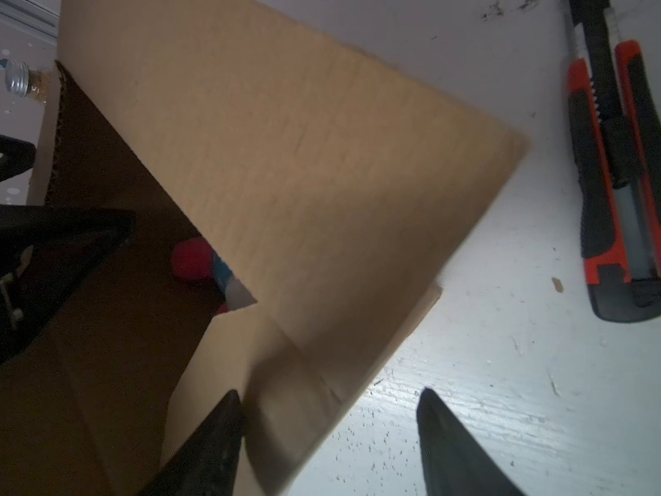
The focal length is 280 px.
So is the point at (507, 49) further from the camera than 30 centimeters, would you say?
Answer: No
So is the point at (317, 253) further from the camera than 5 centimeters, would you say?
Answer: Yes
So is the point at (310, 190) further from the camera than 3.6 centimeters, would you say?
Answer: Yes
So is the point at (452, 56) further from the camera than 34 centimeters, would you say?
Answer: No
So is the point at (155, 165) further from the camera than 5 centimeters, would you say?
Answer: Yes
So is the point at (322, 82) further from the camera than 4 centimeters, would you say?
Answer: Yes
